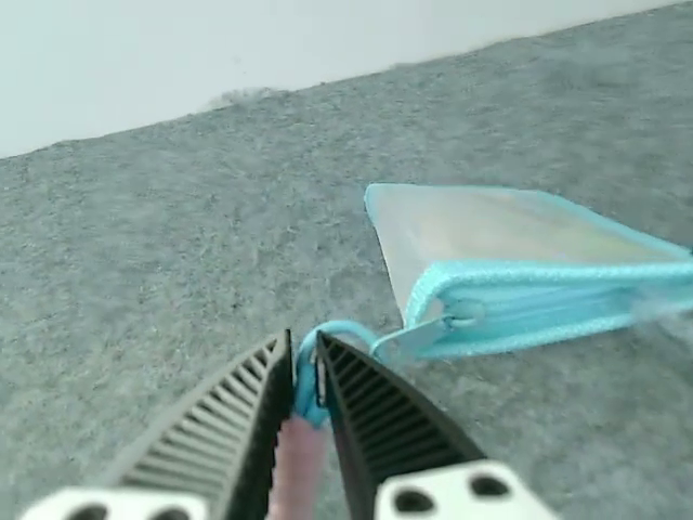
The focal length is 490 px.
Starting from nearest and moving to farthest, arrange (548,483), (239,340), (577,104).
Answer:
(548,483) → (239,340) → (577,104)

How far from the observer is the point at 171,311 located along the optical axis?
0.28 meters

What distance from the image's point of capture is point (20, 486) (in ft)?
0.73

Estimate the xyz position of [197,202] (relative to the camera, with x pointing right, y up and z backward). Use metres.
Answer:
(-0.100, 0.041, -0.330)

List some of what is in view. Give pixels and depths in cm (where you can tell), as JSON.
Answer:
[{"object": "zip slider", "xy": [460, 316]}, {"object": "white wall", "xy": [218, 44], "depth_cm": 37.7}, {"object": "pouch", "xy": [520, 232]}, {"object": "zip band", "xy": [563, 294]}]

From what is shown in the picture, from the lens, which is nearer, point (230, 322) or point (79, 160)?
point (230, 322)

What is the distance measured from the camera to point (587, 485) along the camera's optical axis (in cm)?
20.6

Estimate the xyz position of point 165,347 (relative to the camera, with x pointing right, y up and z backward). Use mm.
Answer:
(-96, -45, -262)

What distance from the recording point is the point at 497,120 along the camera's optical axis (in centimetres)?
35.9

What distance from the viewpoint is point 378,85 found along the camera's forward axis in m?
0.40

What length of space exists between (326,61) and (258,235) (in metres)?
0.18

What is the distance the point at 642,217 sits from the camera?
29.3 cm

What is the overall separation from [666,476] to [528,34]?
1.191 feet

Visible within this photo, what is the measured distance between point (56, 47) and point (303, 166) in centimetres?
19.8

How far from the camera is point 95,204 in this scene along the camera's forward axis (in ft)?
1.11

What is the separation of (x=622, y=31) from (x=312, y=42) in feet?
0.86

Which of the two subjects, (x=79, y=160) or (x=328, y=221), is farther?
(x=79, y=160)

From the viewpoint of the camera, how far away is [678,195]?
0.30 m
